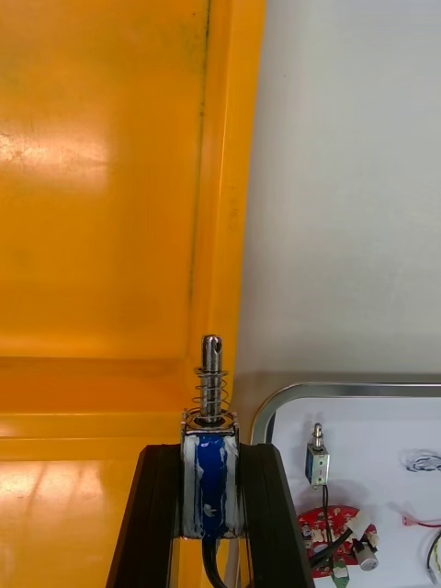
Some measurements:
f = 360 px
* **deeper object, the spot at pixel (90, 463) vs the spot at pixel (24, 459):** The spot at pixel (90, 463)
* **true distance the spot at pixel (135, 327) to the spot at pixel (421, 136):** 251 millimetres
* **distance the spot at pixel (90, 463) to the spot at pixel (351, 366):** 219 millimetres
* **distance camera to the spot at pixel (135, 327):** 261 millimetres
